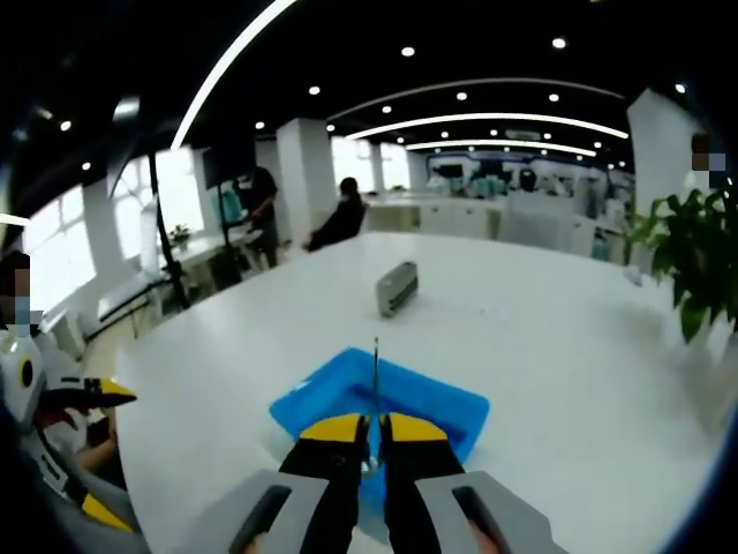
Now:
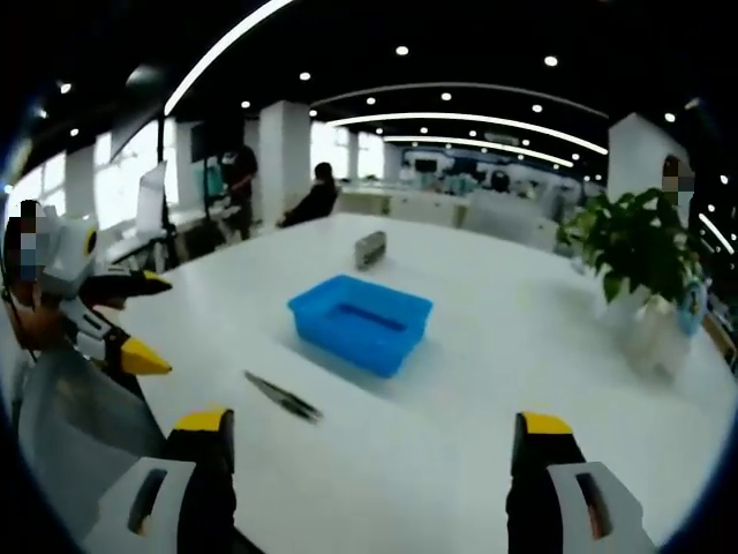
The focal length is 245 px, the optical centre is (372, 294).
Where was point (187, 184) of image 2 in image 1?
[207, 210]
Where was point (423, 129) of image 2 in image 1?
[444, 134]
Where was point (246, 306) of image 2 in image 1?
[238, 380]
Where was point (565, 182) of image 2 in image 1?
[591, 173]
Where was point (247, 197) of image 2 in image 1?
[269, 220]
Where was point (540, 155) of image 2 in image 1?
[562, 147]
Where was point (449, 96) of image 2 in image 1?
[464, 95]
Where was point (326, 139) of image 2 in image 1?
[348, 153]
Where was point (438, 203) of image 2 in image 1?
[469, 210]
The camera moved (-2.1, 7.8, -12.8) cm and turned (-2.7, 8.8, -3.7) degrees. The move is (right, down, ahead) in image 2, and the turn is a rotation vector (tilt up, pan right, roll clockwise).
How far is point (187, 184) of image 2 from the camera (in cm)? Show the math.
In image 1: (207, 210)
Lens distortion: too large to triangulate
Estimated depth ≈ 269.4 cm
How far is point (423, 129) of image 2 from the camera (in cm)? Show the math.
In image 1: (444, 134)
Lens distortion: too large to triangulate
Estimated depth ≈ 471.7 cm
